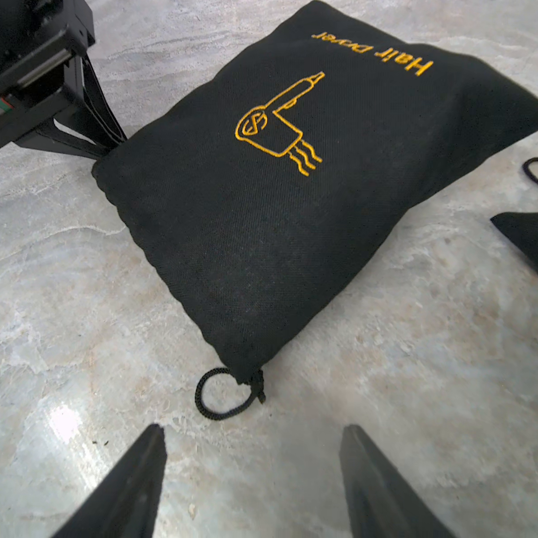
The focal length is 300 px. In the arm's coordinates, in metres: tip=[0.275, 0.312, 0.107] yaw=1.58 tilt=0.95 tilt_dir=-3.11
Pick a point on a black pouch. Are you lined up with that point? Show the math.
Black pouch: at (288, 187)
Going straight down, the gripper lands at: (262, 440)
Gap right in the picture ≈ 0.016 m
Gap up in the picture ≈ 0.122 m
Picture right, in the arm's axes = (cos(yaw), sin(yaw)) = (cos(1.58), sin(1.58)) = (-0.009, 1.000)
Picture up, in the arm's axes = (-sin(yaw), cos(yaw)) = (-1.000, -0.009)
Move = gap right × picture right + gap up × picture up = 0.016 × (-0.009, 1.000) + 0.122 × (-1.000, -0.009) = (-0.122, 0.015) m
New position = tip + move = (0.275, 0.312) + (-0.122, 0.015) = (0.153, 0.327) m
Distance to move = √((-0.122)² + 0.015²) = 0.123 m
Lined up (within 0.02 m)? 0.123 ≥ 0.02, so no
